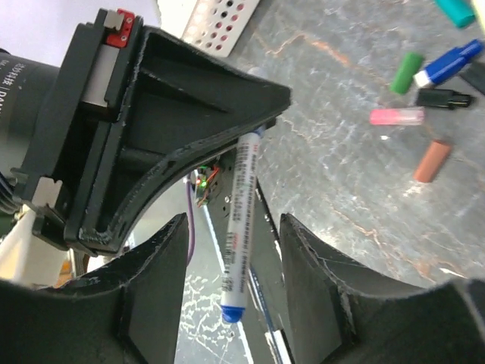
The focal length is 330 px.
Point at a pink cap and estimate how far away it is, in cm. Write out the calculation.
Location: (385, 117)
Edge pixels: (370, 118), (423, 115)
Span in the image = √((423 - 370)² + (118 - 115)²) = 53 px
Real span ≈ 4.0 cm
Distance from the camera = focal length · real span / span in the image = 330 · 4.0 / 53 = 24.9 cm
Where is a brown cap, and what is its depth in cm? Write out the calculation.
Location: (439, 149)
Edge pixels: (420, 181), (444, 142)
Span in the image = √((444 - 420)² + (181 - 142)²) = 46 px
Real span ≈ 3.2 cm
Distance from the camera = focal length · real span / span in the image = 330 · 3.2 / 46 = 23.0 cm
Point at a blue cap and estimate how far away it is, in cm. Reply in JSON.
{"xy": [231, 312], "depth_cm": 14.1}
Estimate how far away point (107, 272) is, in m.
0.08
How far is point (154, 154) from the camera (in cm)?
13.7
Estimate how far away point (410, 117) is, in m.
0.24
